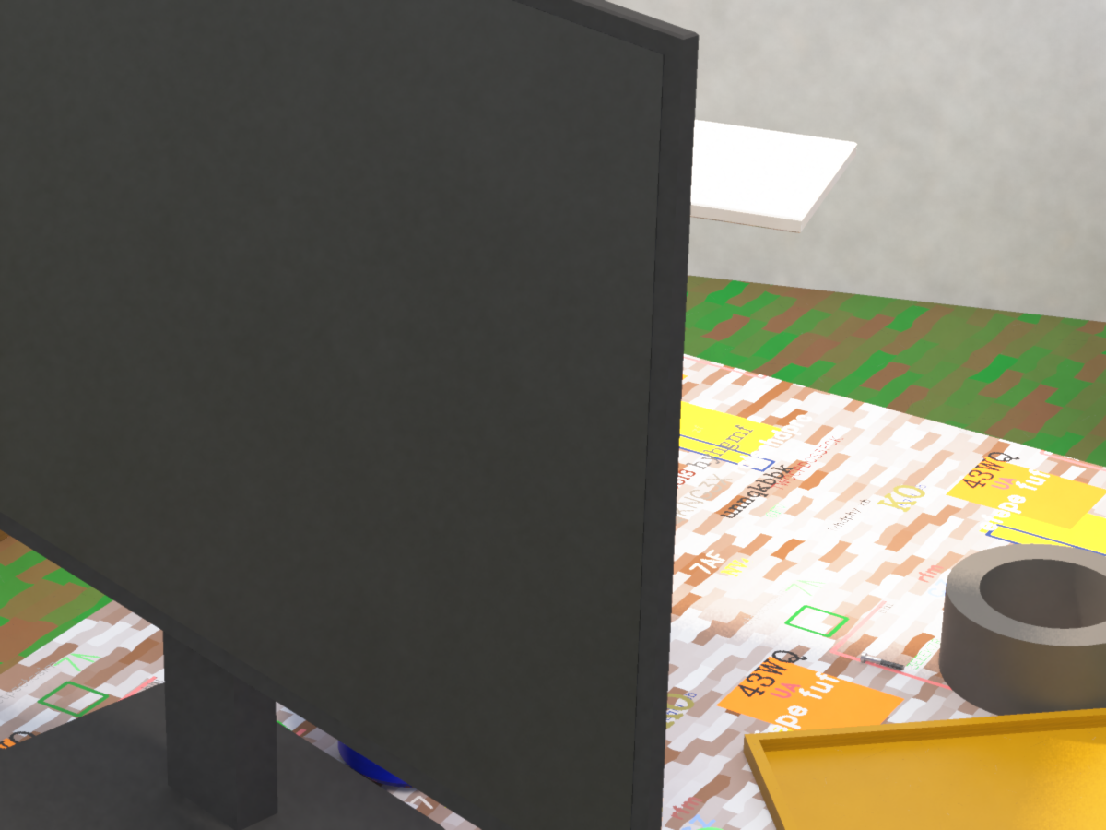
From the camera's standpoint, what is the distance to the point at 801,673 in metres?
1.65

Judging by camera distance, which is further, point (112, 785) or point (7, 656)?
point (7, 656)

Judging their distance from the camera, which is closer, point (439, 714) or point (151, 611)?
point (439, 714)

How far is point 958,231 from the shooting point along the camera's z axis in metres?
4.15

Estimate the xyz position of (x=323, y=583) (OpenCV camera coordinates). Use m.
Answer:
(-0.100, 0.074, 1.352)

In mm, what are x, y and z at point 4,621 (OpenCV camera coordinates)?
(-598, 224, 3363)

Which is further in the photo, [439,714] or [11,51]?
[11,51]

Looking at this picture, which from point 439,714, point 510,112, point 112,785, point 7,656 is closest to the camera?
point 510,112

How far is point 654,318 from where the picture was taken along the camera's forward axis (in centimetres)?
114.3

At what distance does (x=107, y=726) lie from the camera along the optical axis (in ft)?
5.15

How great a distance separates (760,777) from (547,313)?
43.3 cm

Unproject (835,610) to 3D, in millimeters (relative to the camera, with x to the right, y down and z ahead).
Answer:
(157, 109, 1715)

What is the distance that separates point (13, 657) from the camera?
10.808 ft

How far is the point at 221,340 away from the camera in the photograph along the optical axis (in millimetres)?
1356

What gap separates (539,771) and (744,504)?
571 mm

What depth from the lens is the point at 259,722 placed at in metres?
1.47

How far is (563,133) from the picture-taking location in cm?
115.0

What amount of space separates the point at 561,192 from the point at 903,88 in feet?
9.77

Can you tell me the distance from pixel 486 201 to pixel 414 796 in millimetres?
438

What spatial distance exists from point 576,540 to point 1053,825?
1.366 ft

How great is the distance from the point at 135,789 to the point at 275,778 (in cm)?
7.5

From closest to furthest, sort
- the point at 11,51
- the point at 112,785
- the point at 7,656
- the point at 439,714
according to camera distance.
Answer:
the point at 439,714 < the point at 11,51 < the point at 112,785 < the point at 7,656

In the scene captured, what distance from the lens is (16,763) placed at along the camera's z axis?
5.038 feet
